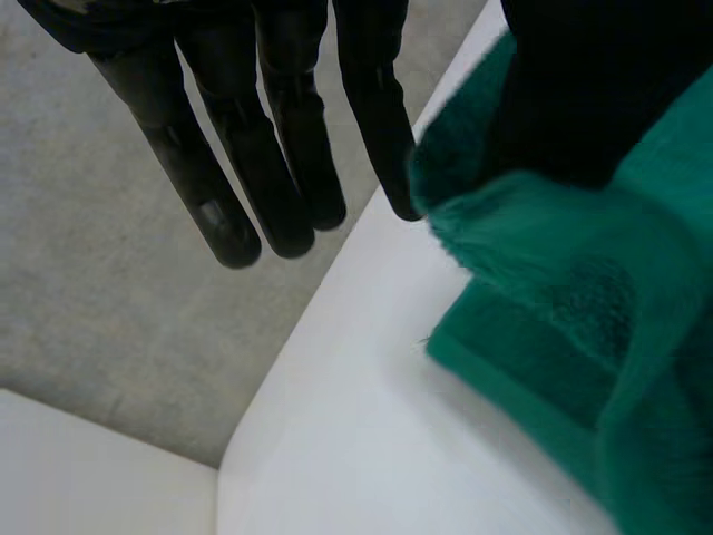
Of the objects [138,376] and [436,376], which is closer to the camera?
[436,376]

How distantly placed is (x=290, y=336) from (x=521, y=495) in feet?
1.328

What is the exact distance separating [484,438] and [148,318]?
422 mm

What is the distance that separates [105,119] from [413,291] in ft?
1.242

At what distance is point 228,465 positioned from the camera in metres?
0.492

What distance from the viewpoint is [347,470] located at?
0.919 ft

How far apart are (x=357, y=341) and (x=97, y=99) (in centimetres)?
37.2

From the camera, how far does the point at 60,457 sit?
0.417 m

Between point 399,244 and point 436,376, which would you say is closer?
point 436,376

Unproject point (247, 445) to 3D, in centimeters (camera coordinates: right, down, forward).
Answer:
(-11.9, 18.8, 47.1)

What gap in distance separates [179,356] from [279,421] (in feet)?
0.544

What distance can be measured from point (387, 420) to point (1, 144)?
0.467 metres

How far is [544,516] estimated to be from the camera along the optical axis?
156 mm

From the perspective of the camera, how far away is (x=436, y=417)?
0.233 meters

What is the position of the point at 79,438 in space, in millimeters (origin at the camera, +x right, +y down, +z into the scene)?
(-290, 175, 451)

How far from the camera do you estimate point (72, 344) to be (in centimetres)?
48.0

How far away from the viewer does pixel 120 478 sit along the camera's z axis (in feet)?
1.421

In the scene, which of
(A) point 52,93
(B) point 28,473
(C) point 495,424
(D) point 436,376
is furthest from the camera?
(A) point 52,93

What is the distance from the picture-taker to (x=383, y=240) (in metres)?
0.432

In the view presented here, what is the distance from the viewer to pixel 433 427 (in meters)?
0.230

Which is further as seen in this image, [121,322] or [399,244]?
[121,322]

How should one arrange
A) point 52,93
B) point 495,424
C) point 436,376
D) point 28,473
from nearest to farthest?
point 495,424
point 436,376
point 28,473
point 52,93

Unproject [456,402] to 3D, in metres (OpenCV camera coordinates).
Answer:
(0.051, 0.068, 0.226)
